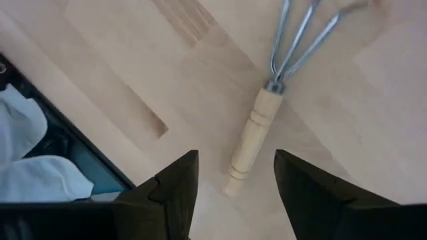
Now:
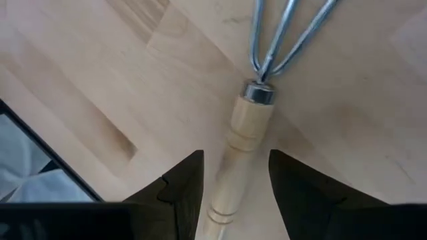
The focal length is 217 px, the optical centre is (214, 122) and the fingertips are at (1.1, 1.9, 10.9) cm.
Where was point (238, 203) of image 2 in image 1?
[252, 164]
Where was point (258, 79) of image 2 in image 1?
[275, 79]
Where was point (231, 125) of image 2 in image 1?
[256, 108]
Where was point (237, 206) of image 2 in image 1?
[251, 166]
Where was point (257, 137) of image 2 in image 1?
[271, 117]
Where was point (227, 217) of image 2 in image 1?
[244, 174]
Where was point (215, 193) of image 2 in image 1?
[238, 156]
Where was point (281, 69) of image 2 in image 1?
[290, 73]
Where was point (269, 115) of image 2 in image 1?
[280, 102]
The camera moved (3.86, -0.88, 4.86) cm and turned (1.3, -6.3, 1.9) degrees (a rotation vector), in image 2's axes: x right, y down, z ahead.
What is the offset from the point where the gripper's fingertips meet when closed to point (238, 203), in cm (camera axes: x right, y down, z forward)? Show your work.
Same point in image 1: (252, 164)
Lens distortion: small
With the camera's turn undone = (252, 164) rotated by (-1.3, 6.3, -1.9) degrees = (279, 169)
Parallax in x = 279 - 238 = 41 px
Pixels from centre = 279 - 214 = 65 px
Depth = (focal length * move right - pixels from centre * move ahead) / parallax = (217 * 3.86 - 65 * 4.86) / 41 = (837.62 - 315.9) / 41 = 521.72 / 41 = 12.7 cm
Right of the camera = (x - centre x) * depth / focal length = (238 - 214) * 12.7 / 217 = 1.4 cm
Down from the camera = (y - centre y) * depth / focal length = (203 - 122) * 12.7 / 217 = 4.7 cm
Offset = (right, down, depth) - fingertips = (1.4, 4.7, 12.7) - (1.1, 1.9, 10.9) = (0.3, 2.8, 1.8) cm
Between the fingers? no
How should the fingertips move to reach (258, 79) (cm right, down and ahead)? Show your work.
Same point in image 1: (275, 79)
Lens distortion: small
With the camera's turn undone = (275, 79) rotated by (-1.3, 6.3, -1.9) degrees = (300, 80)
Parallax in x = 300 - 258 = 42 px
Pixels from centre = 300 - 214 = 86 px
Depth = (focal length * move right - pixels from centre * move ahead) / parallax = (217 * 3.86 - 86 * 4.86) / 42 = (837.62 - 417.96) / 42 = 419.66 / 42 = 10.0 cm
Right of the camera = (x - centre x) * depth / focal length = (258 - 214) * 10.0 / 217 = 2.0 cm
Down from the camera = (y - centre y) * depth / focal length = (79 - 122) * 10.0 / 217 = -2.0 cm
Offset = (right, down, depth) - fingertips = (2.0, -2.0, 10.0) - (1.1, 1.9, 10.9) = (0.9, -3.9, -0.9) cm
Between the fingers? no
